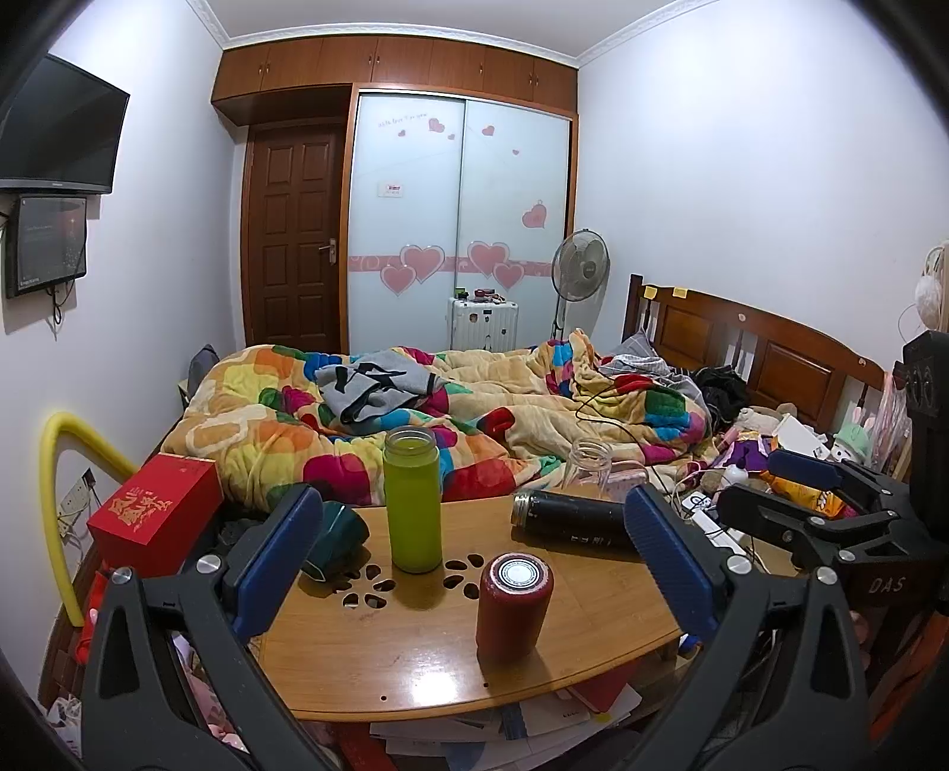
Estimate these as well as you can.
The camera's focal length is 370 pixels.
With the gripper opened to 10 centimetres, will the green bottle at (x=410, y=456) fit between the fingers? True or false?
True.
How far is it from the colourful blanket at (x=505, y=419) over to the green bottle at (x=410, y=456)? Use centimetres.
56.0 centimetres.
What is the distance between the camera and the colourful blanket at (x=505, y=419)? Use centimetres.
90.1 centimetres.
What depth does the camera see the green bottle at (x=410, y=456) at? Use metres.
0.359 metres.
